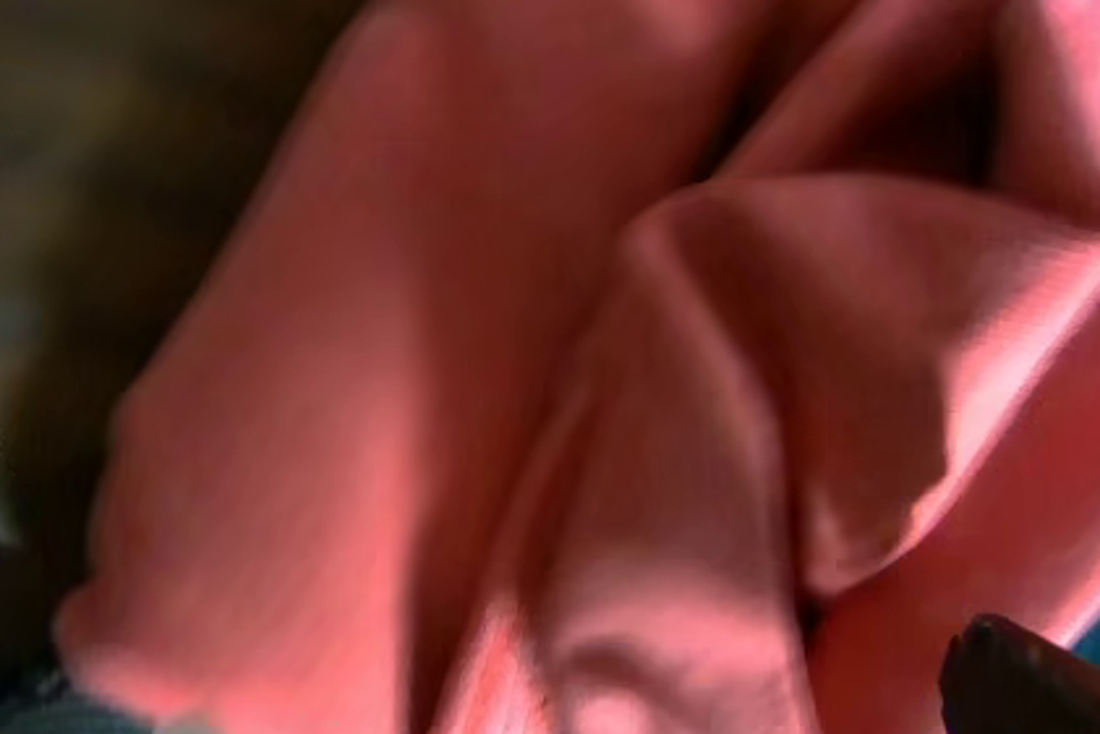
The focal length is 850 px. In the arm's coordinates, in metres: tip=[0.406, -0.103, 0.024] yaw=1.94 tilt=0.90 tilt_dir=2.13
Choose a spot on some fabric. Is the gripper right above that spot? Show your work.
Fabric: pixel (795, 259)
Going straight down, the gripper lands at: (515, 648)
Offset right in the image ≈ 0.026 m
Offset up in the image ≈ 0.044 m
Image right, in the arm's axes = (cos(yaw), sin(yaw)) = (cos(1.94), sin(1.94)) = (-0.361, 0.933)
Image up, in the arm's axes = (-sin(yaw), cos(yaw)) = (-0.933, -0.361)
Move = offset right · image right + offset up · image up = 0.026 · (-0.361, 0.933) + 0.044 · (-0.933, -0.361) = (-0.050, 0.008) m
Goal = tip + move = (0.406, -0.103) + (-0.050, 0.008) = (0.356, -0.095) m
Distance to move = √((-0.050)² + 0.008²) = 0.051 m
Lined up (within 0.02 m)? 0.051 ≥ 0.02, so no
